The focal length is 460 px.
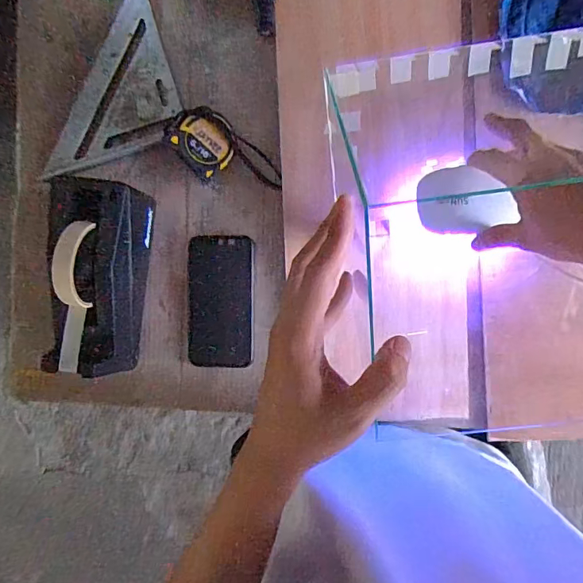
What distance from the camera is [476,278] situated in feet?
1.658

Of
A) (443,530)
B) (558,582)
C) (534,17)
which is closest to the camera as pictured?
(558,582)

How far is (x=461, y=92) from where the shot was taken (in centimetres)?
48.0

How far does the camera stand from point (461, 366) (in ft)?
1.675

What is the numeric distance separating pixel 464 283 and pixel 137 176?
1.266 ft

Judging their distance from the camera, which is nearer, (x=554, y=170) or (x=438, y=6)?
(x=554, y=170)

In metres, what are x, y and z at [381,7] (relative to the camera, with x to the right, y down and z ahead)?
(0.098, -0.309, 0.497)

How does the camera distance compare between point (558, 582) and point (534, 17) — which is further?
point (534, 17)

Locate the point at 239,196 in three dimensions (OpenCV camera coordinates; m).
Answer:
(-0.059, -0.107, 0.516)

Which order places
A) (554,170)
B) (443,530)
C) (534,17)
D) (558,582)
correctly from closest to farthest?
1. (558,582)
2. (443,530)
3. (554,170)
4. (534,17)

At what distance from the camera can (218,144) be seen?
1.631 ft

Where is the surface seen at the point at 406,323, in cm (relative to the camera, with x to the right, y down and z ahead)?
(12.9, 3.6, 51.4)

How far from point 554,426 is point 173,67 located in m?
0.587

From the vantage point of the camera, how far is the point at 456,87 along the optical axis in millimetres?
477

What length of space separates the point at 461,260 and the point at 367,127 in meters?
0.177

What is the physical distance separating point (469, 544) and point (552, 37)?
40.7cm

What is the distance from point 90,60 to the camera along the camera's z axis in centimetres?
51.5

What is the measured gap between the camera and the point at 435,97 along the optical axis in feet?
1.572

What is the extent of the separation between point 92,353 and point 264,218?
23.2 cm

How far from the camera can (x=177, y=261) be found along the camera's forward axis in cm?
53.8

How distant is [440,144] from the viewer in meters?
0.495

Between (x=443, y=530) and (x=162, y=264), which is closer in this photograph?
(x=443, y=530)

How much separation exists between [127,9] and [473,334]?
53.8 centimetres
